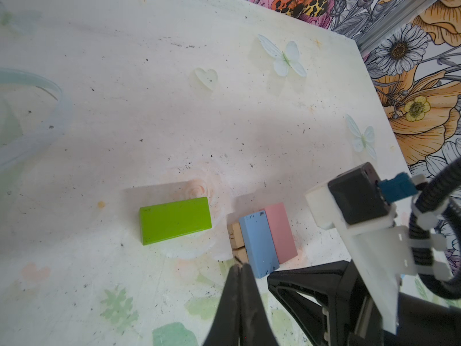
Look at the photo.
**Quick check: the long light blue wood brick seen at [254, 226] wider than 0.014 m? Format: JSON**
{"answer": true}

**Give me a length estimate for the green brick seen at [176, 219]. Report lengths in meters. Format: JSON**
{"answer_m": 0.060}

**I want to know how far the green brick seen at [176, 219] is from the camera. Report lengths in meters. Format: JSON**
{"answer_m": 0.175}

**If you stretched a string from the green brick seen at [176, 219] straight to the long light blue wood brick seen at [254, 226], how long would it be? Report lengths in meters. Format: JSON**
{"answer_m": 0.084}

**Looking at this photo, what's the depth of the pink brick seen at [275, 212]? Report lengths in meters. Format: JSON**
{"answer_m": 0.230}

